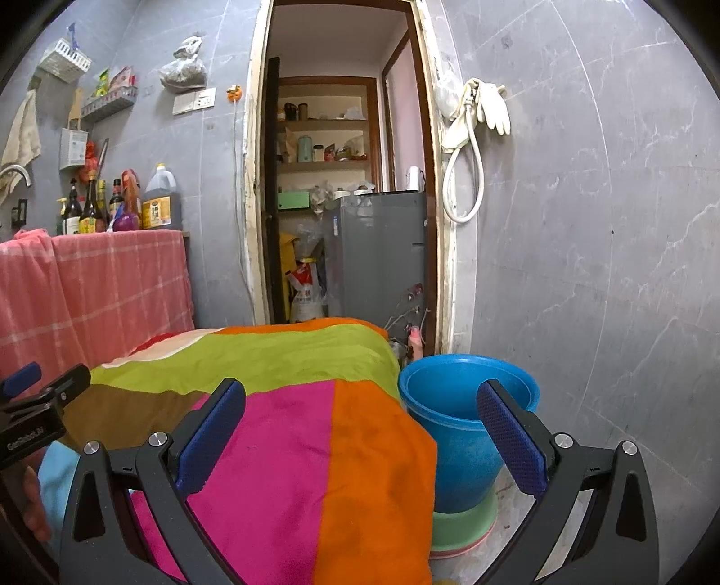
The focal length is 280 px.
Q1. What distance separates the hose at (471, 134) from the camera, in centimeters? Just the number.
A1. 76.4

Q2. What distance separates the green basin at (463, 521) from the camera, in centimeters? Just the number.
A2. 40.0

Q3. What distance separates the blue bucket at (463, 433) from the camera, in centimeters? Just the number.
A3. 35.4

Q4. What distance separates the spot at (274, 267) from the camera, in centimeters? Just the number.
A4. 170.0

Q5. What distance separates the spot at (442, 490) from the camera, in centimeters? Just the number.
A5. 41.1

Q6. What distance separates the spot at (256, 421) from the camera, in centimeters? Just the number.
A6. 25.7

